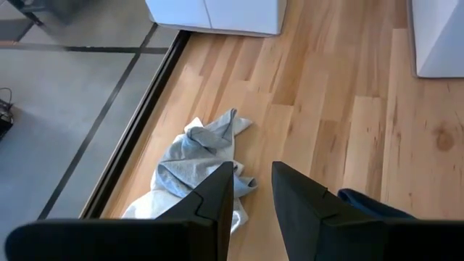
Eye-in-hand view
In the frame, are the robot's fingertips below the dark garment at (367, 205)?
no

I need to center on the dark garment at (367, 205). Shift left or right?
right

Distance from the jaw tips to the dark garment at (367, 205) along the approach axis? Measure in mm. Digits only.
140

